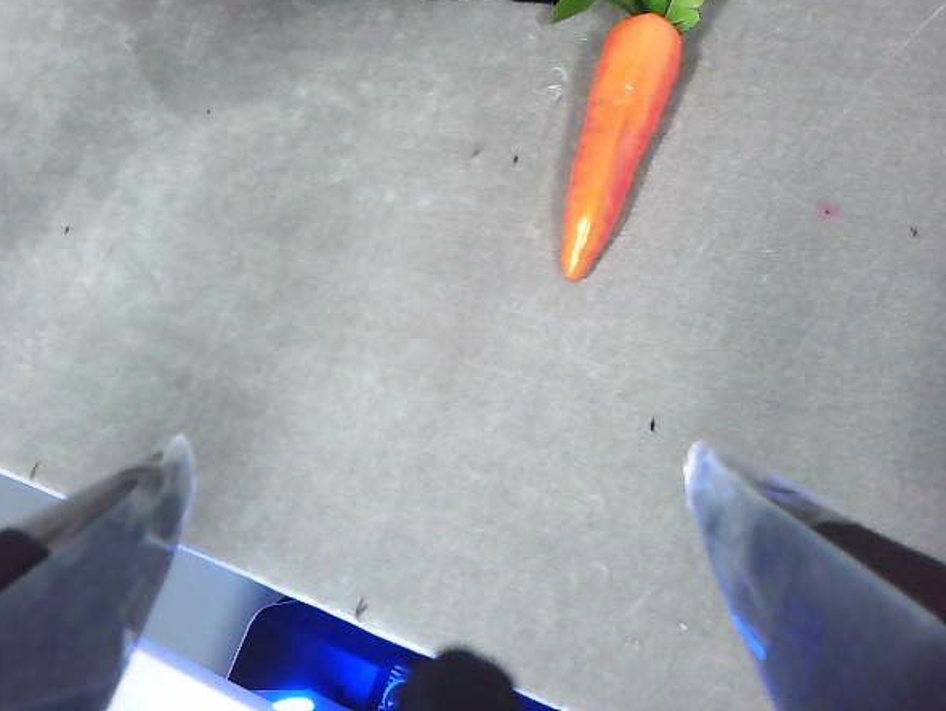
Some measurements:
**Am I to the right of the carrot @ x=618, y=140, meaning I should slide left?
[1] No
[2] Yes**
[1] No

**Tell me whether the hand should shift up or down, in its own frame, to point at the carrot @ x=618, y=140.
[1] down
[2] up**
[2] up

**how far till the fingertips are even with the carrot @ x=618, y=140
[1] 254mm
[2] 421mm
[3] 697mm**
[1] 254mm

